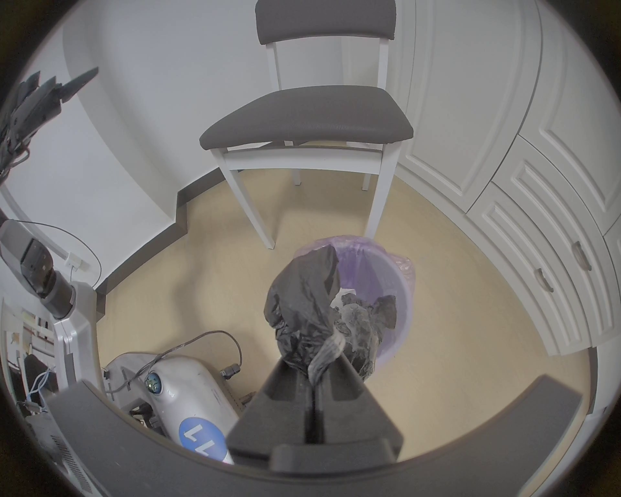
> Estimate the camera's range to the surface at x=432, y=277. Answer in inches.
19.6 in
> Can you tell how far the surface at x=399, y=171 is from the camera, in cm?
73.5 cm
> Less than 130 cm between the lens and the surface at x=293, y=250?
Yes
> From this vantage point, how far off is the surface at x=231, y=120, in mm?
280 mm
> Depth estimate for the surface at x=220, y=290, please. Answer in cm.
56.7 cm
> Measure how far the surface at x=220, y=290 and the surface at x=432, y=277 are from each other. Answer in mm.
762 mm
